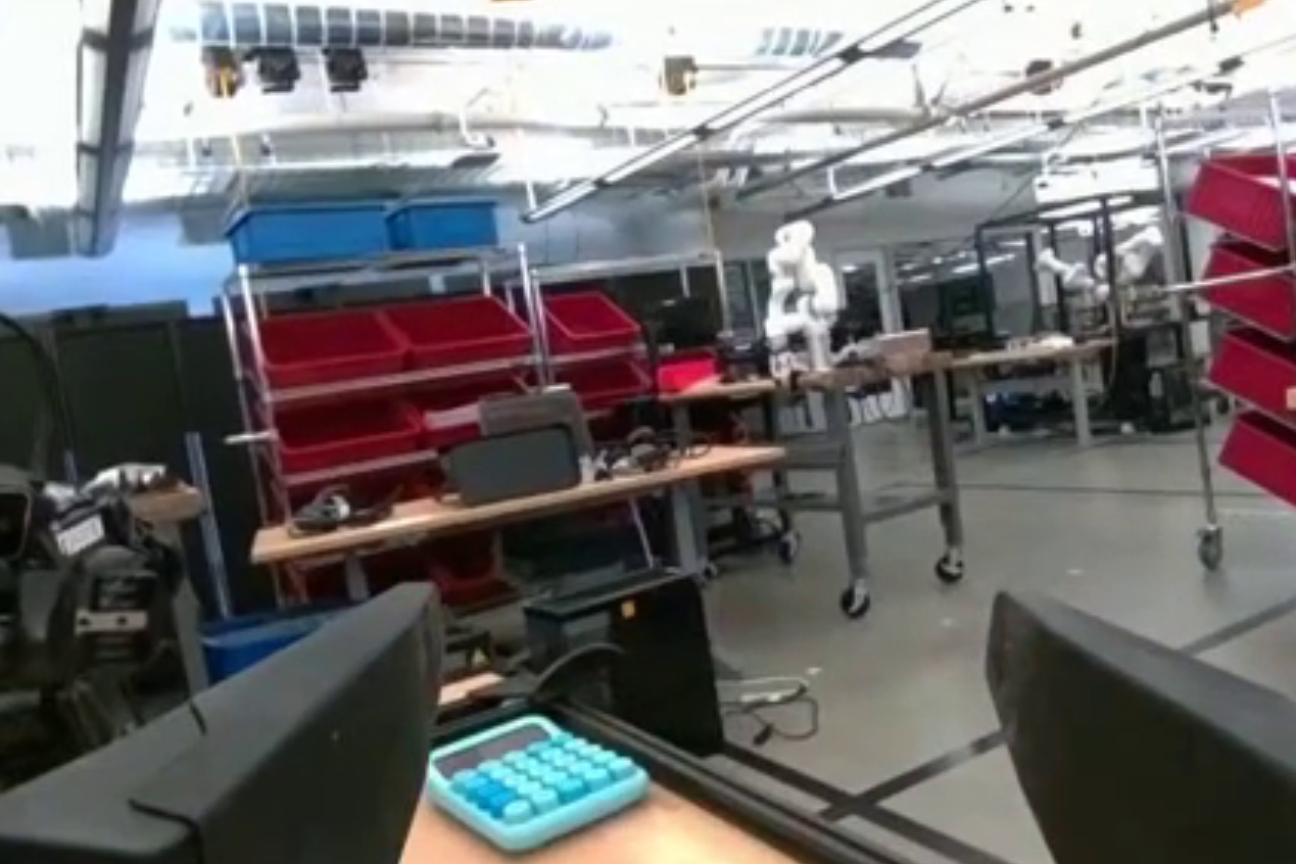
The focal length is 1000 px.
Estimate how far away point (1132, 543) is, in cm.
409.0
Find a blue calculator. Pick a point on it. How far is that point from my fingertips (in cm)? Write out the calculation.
Where the fingertips would meet: pixel (724, 618), depth: about 10.9 cm
Blue calculator: pixel (525, 779), depth: about 64.4 cm
Forward = object depth - fingertip depth = 64.4 - 10.9 = 53.5 cm
Right of the fingertips: about -7.7 cm
Down from the fingertips: about 19.6 cm
Total distance = sqrt(forward^2 + right^2 + down^2) = sqrt(53.5^2 + (-7.7)^2 + 19.6^2) = 57.5 cm
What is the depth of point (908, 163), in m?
5.695
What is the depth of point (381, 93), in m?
4.588
